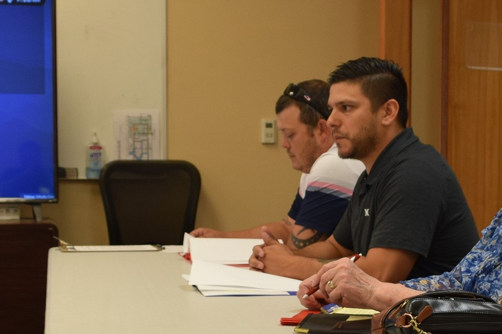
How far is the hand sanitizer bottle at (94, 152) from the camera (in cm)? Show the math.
Opposite edges: (95, 132), (92, 179)
True size ≈ 26.6 cm
Size in pixels = √((95 − 92)² + (179 − 132)²) = 47 px
Focal length ≈ 1210 px
Distance = focal length × true size ÷ size in pixels = 1210 × 26.6 ÷ 47 = 684.8 cm
